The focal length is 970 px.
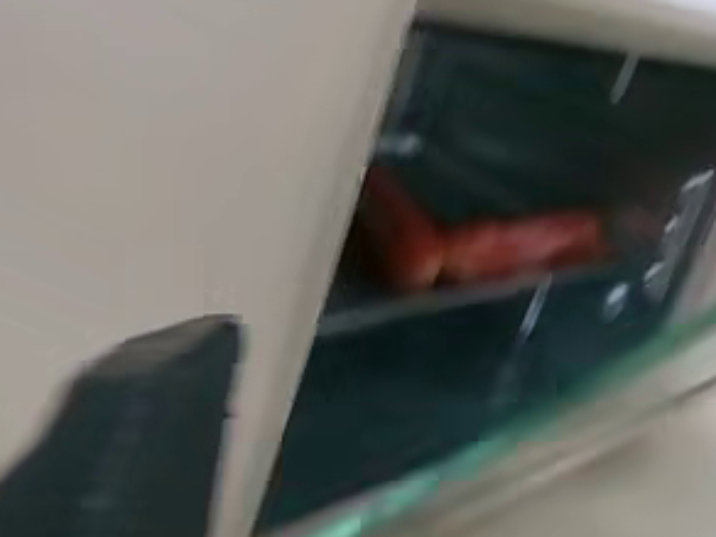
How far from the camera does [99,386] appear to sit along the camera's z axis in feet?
0.264

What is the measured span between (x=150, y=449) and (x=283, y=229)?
103 millimetres

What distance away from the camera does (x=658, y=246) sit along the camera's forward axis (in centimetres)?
41.3

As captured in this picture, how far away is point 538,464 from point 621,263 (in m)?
0.130

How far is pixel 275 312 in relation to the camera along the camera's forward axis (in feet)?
0.600

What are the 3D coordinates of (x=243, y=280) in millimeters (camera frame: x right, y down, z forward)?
(-21, 2, 186)

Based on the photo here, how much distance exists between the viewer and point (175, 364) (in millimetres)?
86

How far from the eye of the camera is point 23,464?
71 millimetres

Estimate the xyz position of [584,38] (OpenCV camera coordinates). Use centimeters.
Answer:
(5.0, -5.1, 21.1)

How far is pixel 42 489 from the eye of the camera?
69mm

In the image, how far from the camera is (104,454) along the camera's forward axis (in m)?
0.071

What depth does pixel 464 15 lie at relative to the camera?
0.176m

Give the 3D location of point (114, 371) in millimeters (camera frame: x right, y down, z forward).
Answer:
(-20, 9, 83)

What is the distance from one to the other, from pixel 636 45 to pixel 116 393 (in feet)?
0.614

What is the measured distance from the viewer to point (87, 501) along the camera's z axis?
0.067 meters
